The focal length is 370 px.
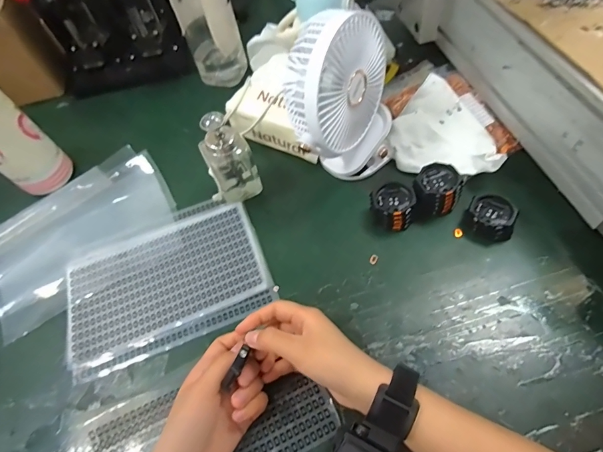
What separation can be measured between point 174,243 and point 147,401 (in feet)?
0.60

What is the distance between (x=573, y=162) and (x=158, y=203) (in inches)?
20.44

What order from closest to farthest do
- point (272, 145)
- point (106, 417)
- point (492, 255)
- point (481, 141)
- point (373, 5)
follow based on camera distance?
point (106, 417), point (492, 255), point (481, 141), point (272, 145), point (373, 5)

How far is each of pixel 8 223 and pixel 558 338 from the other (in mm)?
673

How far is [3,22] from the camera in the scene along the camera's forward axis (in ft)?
1.95

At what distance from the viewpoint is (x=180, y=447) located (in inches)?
11.97

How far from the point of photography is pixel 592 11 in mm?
395

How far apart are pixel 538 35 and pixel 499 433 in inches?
16.02

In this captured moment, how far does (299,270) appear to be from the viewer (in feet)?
1.47

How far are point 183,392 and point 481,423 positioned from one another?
251mm

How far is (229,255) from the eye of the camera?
461 millimetres

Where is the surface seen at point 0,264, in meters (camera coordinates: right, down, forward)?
(-0.385, 0.050, 0.505)

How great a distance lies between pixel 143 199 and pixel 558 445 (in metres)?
0.55

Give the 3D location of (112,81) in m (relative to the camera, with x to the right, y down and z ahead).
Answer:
(-0.336, -0.259, 0.688)

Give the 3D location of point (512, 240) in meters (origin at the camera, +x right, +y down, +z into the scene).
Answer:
(0.255, 0.018, 0.427)

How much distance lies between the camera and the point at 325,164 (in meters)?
0.52

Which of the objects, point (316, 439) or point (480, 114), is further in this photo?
point (480, 114)

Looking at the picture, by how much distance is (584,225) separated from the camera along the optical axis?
0.41 m

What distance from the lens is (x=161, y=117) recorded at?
0.71 meters

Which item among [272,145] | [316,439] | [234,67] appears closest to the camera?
[316,439]

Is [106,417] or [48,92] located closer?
[106,417]

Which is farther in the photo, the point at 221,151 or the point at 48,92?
the point at 48,92

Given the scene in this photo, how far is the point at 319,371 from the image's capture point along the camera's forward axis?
30.9cm
